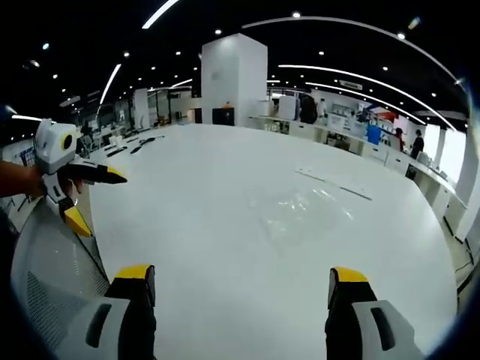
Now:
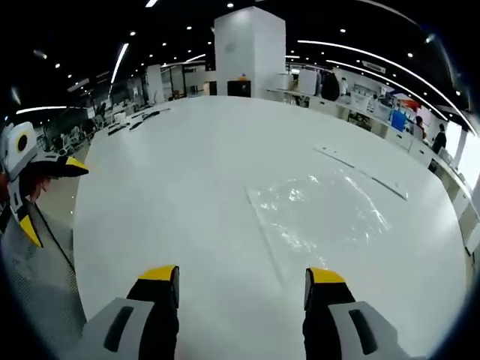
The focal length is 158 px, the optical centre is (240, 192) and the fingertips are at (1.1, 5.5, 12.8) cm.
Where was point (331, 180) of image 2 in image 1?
[312, 194]
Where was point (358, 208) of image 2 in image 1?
[338, 216]
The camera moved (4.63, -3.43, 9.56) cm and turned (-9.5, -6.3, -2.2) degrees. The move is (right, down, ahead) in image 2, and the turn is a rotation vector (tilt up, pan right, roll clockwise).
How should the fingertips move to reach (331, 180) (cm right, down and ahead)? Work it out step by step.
Same point in image 1: (312, 194)
Lens distortion: too large to triangulate
Depth by eye ~ 28.5 cm
Right of the camera ~ 18.6 cm
Down from the camera ~ -2.4 cm
Offset = (right, down, depth) - fingertips = (18.6, -2.4, 28.5) - (1.1, 5.5, 12.8) = (17.5, -7.9, 15.7) cm
Between the fingers? no
